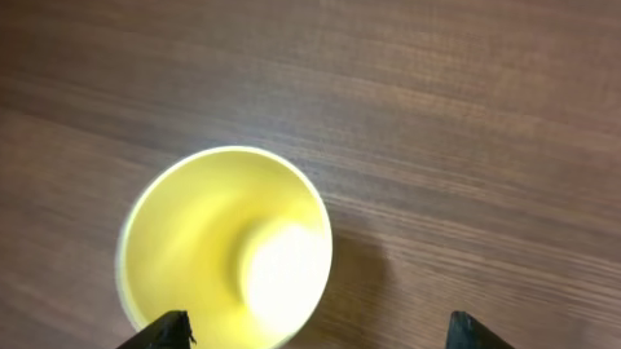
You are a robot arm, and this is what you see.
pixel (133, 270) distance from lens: 15 cm
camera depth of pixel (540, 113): 23 cm
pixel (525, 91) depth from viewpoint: 23 cm
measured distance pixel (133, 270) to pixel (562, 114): 23 cm
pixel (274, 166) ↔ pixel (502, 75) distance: 15 cm
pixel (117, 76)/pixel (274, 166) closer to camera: pixel (274, 166)
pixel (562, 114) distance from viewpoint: 23 cm
